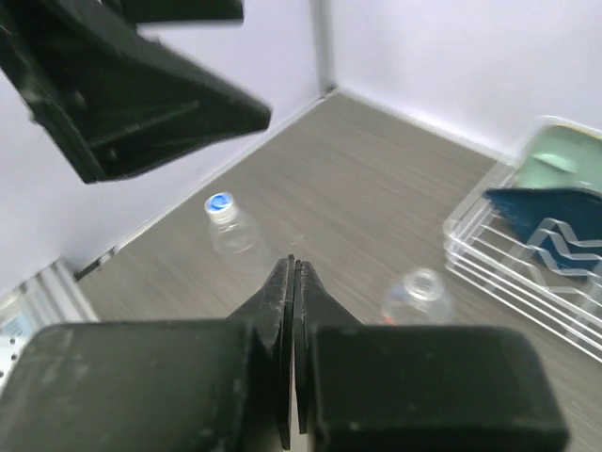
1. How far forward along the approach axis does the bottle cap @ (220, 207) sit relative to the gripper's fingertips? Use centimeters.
20.5 centimeters
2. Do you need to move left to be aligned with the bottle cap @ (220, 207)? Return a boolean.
true
